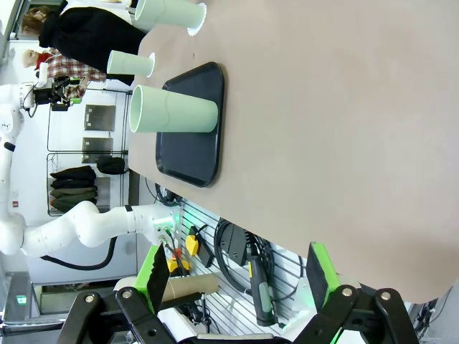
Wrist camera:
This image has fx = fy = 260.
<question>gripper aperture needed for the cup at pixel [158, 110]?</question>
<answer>72 millimeters</answer>
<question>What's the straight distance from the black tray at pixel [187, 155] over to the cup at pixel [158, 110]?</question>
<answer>203 millimeters</answer>
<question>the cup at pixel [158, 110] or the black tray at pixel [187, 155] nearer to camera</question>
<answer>The cup</answer>
